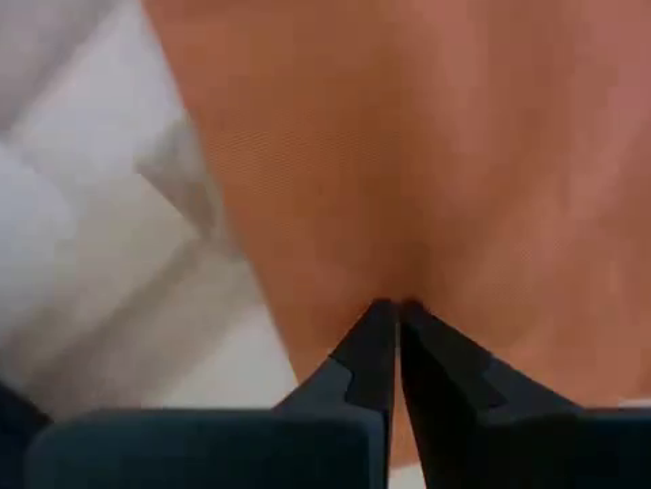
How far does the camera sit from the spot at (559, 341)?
11.4 cm
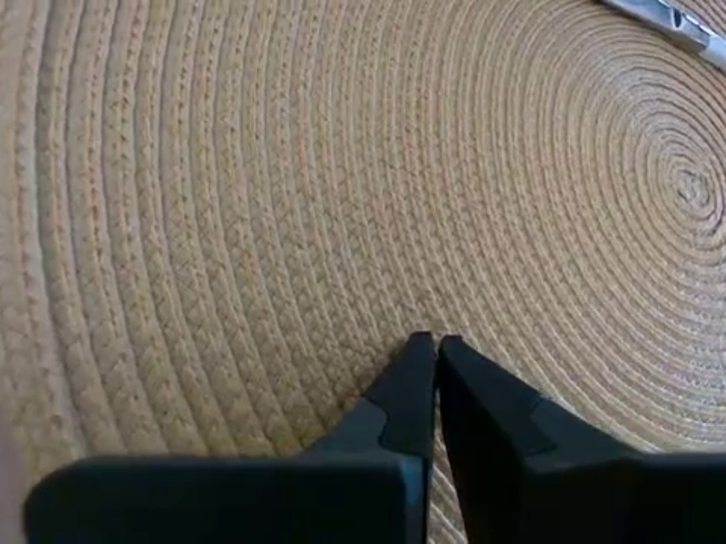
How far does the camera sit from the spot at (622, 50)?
16.0 cm
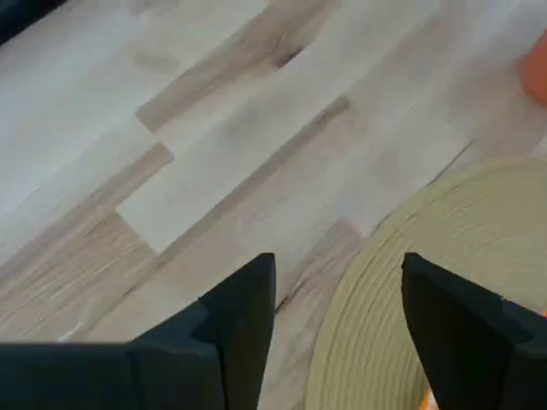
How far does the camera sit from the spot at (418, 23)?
28.4 cm
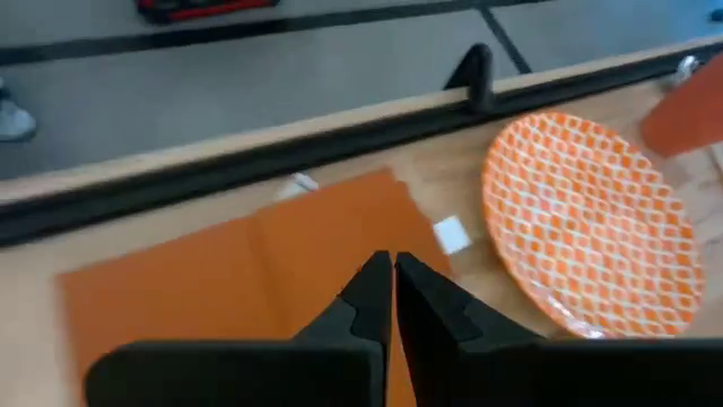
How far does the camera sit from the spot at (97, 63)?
118.8 cm
